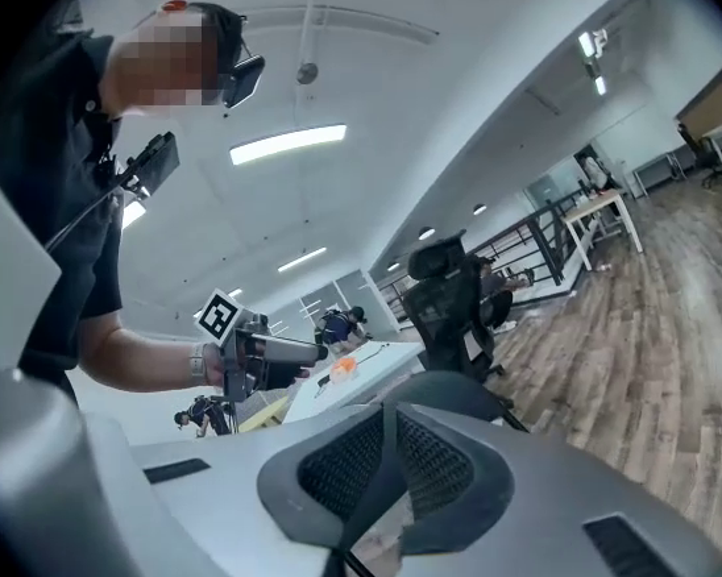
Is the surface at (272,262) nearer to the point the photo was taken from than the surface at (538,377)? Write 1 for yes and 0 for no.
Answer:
0
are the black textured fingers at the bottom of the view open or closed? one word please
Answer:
open
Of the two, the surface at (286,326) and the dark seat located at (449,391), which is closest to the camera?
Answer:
The dark seat located at (449,391)
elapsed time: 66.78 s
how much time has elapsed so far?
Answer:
66.78 s
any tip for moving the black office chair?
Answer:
roll it gently by the backrest
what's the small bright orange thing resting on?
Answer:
it's on the white table.
